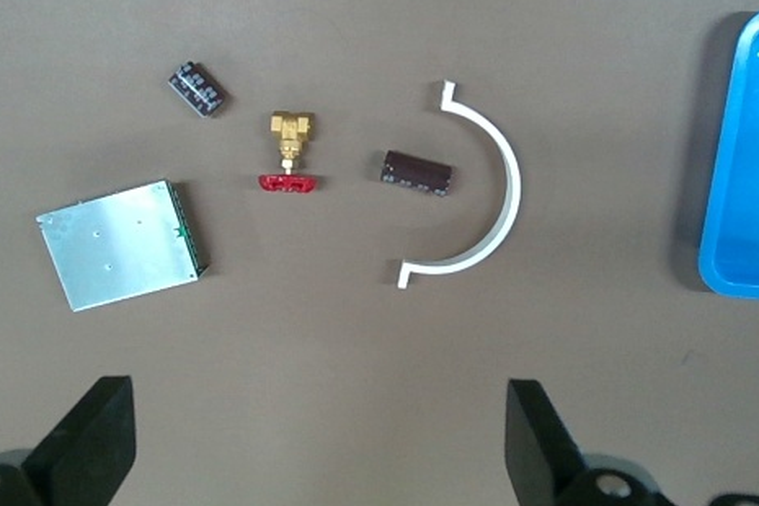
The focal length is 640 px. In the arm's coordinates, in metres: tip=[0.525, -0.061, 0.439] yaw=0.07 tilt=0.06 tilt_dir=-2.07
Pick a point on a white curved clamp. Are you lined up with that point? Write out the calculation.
White curved clamp: at (461, 261)
Spot straight below the gripper: (364, 174)
Error right in the picture ≈ 0.090 m
Error up in the picture ≈ -0.081 m
Picture right, in the arm's axes = (cos(yaw), sin(yaw)) = (cos(0.07), sin(0.07)) = (0.998, 0.070)
Picture up, in the arm's axes = (-sin(yaw), cos(yaw)) = (-0.070, 0.998)
Move = error right · picture right + error up · picture up = 0.090 · (0.998, 0.070) + (-0.081) · (-0.070, 0.998) = (0.095, -0.075) m
Target = tip + move = (0.525, -0.061) + (0.095, -0.075) = (0.620, -0.136) m
Length of the move = √(0.095² + (-0.075)²) = 0.121 m
Lined up (within 0.02 m)? 0.121 ≥ 0.02, so no
